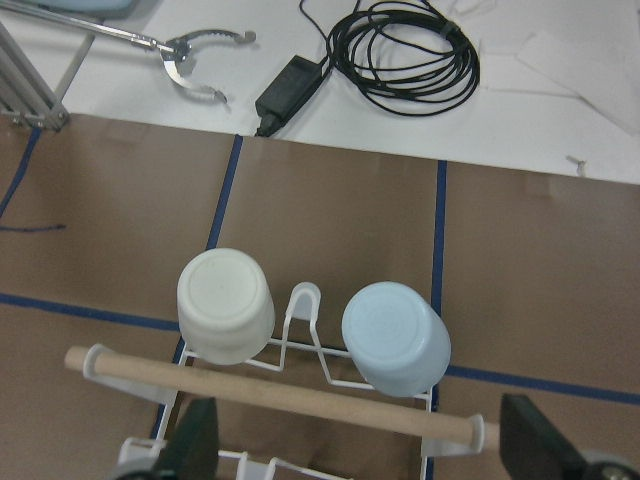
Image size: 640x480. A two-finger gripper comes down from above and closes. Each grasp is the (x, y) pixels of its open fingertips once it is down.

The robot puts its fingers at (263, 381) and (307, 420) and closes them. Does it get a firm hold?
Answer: No

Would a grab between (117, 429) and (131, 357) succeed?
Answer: No

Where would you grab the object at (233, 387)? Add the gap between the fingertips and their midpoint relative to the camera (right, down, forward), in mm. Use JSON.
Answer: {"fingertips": [[278, 432], [290, 371]], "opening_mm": 36, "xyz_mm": [-23, 100, 290]}

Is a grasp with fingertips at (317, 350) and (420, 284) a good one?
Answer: Yes

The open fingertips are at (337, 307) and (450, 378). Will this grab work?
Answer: Yes

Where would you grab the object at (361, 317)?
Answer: [[355, 290], [449, 380]]

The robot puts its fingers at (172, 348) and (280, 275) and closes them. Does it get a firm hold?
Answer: Yes

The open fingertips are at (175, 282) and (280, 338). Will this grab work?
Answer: Yes

